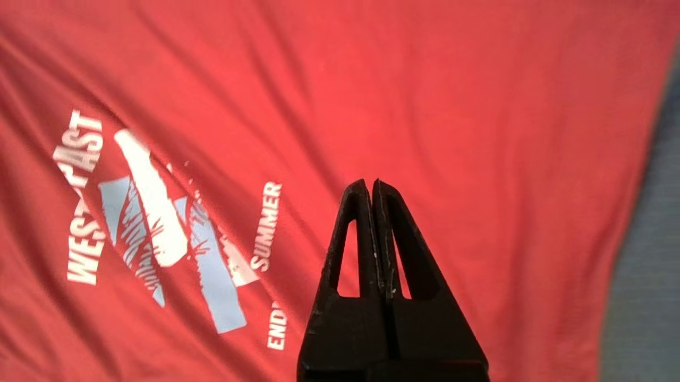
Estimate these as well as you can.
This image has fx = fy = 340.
Looking at the plain red cloth located at (478, 116) and the point at (48, 169), the camera sits closer to the plain red cloth located at (478, 116).
As far as I can tell, the point at (511, 52) is 0.196 m from the camera.
The depth of the point at (585, 331) is 0.210 m.
Along the camera's viewing axis, the point at (199, 131) is 0.220 m out.
The depth of the point at (194, 68) is 0.212 m.
The distance from the camera to the point at (30, 215) is 0.235 m.
